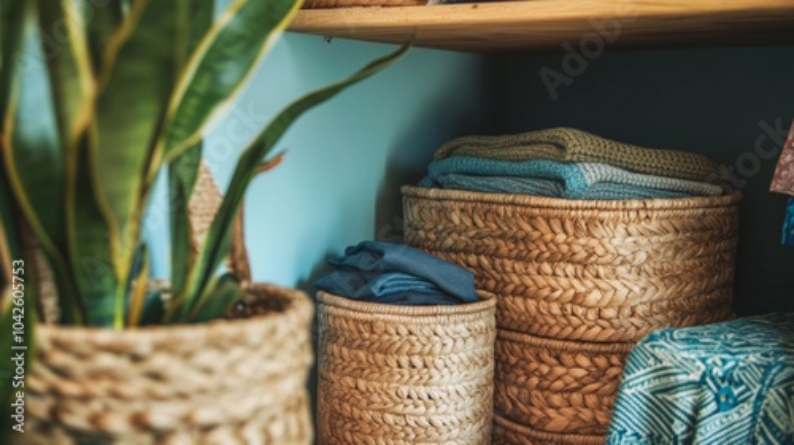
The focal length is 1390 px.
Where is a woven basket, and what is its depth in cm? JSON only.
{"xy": [586, 259], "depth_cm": 156.0}
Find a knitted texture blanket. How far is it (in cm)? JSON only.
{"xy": [556, 178], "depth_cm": 159.3}
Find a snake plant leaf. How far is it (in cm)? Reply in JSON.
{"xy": [251, 166], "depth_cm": 114.2}
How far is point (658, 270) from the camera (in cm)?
157.7
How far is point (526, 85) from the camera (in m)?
1.970
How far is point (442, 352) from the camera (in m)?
1.490
